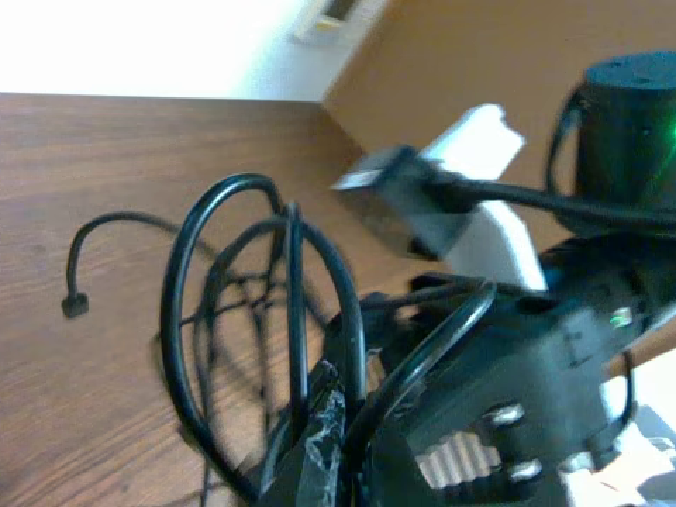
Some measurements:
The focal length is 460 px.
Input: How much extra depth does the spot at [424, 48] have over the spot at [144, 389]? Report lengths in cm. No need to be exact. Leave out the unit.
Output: 52
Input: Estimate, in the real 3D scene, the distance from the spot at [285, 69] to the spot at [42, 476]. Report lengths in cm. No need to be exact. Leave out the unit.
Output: 73
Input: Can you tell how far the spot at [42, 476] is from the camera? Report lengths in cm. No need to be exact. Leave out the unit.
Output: 31
